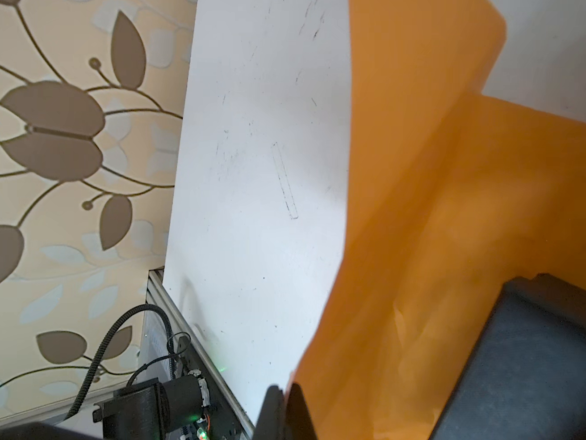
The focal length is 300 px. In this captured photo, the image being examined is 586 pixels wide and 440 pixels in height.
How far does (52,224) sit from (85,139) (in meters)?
0.156

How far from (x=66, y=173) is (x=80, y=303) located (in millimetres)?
256

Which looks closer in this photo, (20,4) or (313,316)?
(313,316)

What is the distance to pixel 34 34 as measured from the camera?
445 millimetres

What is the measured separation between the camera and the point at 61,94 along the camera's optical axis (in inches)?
19.09

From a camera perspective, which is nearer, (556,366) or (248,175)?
(556,366)

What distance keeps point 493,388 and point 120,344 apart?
2.535 feet

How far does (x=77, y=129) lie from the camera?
1.682 feet

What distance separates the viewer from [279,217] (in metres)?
0.340

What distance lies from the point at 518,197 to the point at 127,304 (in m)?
0.731

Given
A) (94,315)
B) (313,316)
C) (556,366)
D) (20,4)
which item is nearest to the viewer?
(556,366)

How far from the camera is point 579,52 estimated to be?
16.5 centimetres

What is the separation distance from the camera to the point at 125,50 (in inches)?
20.63

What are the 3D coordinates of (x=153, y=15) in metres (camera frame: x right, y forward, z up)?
(-0.249, 0.536, 0.340)

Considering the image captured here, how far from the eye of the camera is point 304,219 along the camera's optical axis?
310 mm

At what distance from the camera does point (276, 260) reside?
13.45 inches

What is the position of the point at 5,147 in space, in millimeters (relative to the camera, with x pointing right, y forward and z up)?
(-452, 459, 106)

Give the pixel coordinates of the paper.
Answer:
[449, 201]

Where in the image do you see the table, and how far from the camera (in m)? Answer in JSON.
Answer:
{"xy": [263, 154], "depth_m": 0.365}
